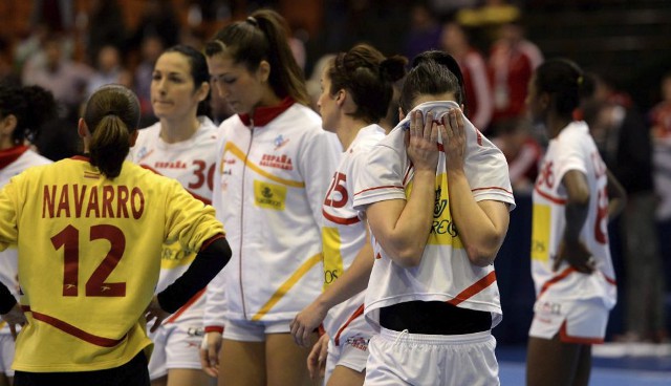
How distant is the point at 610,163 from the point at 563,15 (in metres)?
10.6

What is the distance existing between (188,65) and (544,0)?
2074 cm

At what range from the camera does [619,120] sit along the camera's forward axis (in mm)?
21094

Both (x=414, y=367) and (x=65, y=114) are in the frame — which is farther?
(x=65, y=114)

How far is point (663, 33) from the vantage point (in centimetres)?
3025

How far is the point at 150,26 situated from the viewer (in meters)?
30.9

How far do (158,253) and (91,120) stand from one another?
0.54 m

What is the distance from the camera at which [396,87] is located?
11.5 m

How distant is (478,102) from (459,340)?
18078mm

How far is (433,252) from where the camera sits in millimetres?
7395

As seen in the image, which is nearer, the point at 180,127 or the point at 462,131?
the point at 462,131

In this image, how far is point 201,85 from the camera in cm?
1138

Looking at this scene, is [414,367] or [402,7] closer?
[414,367]

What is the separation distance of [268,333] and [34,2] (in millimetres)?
27492

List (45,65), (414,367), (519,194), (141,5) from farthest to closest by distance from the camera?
(141,5), (45,65), (519,194), (414,367)

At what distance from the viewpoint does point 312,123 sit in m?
10.1

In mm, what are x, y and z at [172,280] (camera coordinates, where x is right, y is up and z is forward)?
(-744, -400, 10766)

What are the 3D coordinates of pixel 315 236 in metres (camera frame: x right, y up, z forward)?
(-0.09, -0.18, 10.02)

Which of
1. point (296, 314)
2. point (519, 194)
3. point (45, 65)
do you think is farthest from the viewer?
point (45, 65)

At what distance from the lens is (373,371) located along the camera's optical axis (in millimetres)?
7453

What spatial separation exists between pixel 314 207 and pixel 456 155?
257 cm

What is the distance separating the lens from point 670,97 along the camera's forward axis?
2283 cm

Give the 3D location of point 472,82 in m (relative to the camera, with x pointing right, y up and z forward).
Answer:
(1.46, 1.18, 25.20)
